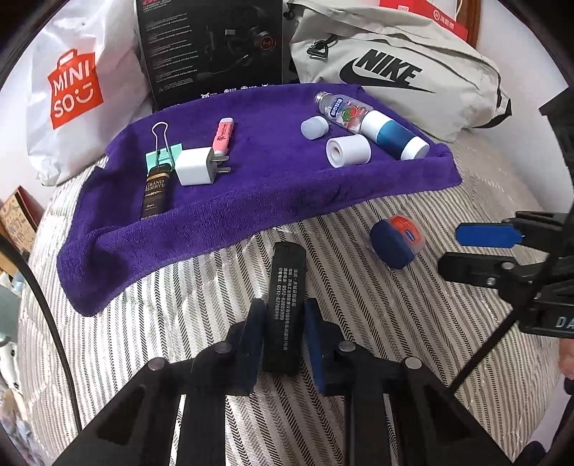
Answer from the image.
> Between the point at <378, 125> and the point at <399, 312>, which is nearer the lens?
the point at <399, 312>
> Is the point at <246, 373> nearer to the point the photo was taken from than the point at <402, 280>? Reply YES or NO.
YES
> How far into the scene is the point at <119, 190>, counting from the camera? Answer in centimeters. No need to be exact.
about 16 cm
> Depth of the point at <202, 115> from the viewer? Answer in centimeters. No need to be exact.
about 23 cm
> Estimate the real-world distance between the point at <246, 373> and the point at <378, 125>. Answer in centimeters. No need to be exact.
about 24 cm
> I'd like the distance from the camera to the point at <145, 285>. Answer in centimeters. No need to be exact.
about 13 cm
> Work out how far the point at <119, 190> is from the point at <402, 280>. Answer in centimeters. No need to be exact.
about 25 cm
